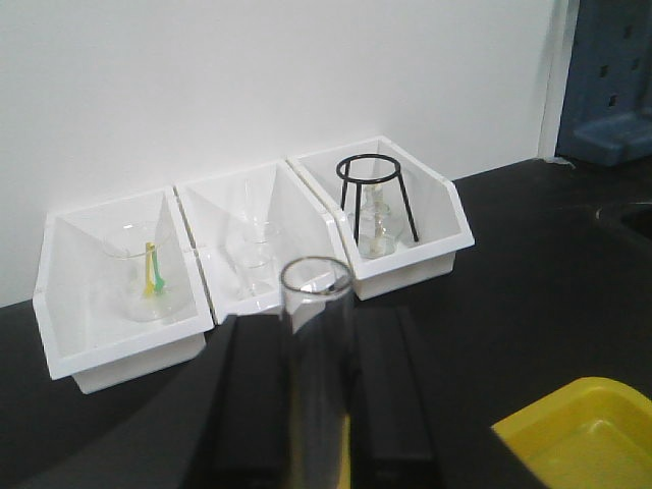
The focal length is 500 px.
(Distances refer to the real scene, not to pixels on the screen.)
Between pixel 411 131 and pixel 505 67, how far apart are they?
6.99 inches

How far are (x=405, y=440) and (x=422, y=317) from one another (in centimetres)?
50.4

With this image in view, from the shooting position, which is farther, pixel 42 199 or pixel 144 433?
pixel 42 199

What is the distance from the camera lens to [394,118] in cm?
74.2

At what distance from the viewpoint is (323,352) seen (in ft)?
0.325

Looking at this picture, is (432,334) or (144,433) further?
(432,334)

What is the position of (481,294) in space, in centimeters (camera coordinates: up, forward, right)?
(-8.4, 58.8, 19.6)

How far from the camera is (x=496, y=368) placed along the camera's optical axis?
0.495 meters

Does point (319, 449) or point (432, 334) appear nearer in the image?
point (319, 449)

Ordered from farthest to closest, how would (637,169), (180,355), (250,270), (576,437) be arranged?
(637,169), (250,270), (180,355), (576,437)

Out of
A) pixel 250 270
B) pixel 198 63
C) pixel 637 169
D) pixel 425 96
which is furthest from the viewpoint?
pixel 637 169

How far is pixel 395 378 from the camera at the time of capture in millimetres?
91

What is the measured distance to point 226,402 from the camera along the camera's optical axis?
0.278ft

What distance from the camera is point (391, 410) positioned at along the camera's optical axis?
0.273ft

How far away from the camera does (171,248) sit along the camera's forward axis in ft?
1.845

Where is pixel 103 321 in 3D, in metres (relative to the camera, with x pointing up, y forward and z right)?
(-0.117, 0.598, -0.251)

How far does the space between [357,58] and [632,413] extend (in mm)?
504

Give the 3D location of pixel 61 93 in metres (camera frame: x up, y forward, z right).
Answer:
(0.146, 0.562, -0.282)

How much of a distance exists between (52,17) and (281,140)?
29.9 centimetres

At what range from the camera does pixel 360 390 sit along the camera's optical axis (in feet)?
0.290

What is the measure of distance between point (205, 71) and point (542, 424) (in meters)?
0.513

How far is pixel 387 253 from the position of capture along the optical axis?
0.642 m
